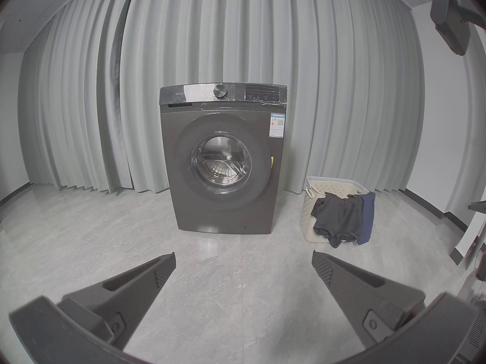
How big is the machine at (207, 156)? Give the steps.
Actual size ≈ 57.8 cm
Endpoints: (164, 155), (281, 159)
Apparent size = √((281 - 164)² + (159 - 155)²) = 117 px
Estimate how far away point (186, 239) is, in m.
0.829
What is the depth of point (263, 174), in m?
0.678
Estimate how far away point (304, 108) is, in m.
1.098
